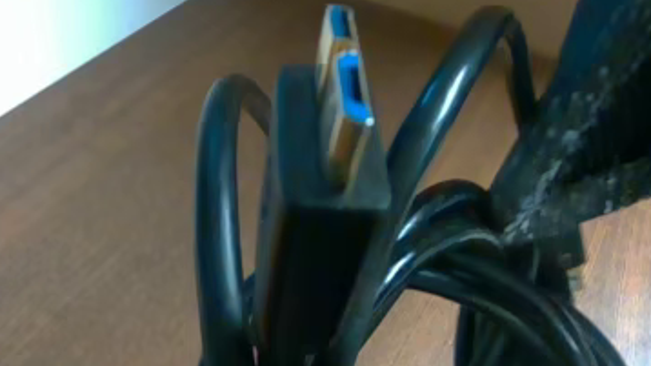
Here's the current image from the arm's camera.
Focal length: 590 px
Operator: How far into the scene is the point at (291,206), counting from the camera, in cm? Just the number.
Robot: 6.8
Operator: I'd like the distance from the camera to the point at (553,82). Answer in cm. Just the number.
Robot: 14.0
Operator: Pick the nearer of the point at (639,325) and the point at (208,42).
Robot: point at (639,325)
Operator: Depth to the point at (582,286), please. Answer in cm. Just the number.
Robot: 53.3
